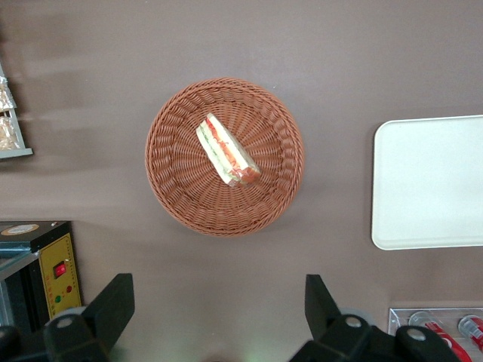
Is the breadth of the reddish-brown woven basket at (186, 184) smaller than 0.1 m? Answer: No.
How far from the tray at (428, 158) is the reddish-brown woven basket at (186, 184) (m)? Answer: 0.482 m.
